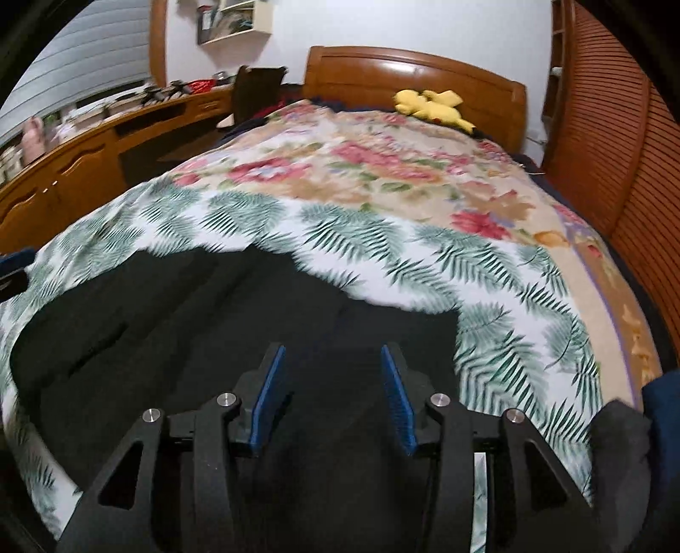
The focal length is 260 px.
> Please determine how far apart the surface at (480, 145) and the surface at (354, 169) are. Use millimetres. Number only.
893
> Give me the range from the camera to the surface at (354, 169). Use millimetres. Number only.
606
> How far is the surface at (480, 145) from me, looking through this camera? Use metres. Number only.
1.011
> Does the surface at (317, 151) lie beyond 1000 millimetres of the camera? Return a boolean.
False
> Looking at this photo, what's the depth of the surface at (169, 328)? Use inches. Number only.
9.0
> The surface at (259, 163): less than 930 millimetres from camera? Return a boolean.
True
